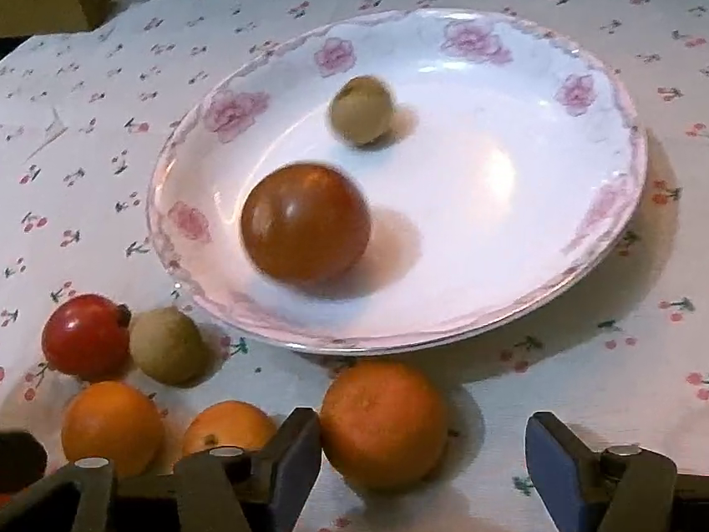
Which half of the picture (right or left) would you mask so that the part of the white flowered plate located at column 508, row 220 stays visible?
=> left
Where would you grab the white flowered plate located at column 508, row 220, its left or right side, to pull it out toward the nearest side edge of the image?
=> right
